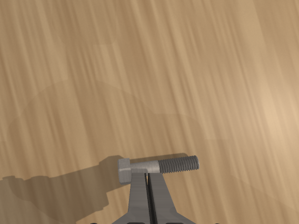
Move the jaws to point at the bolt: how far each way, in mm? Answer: 5 millimetres right, 4 millimetres up.
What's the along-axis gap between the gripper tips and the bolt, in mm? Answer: Approx. 7 millimetres.
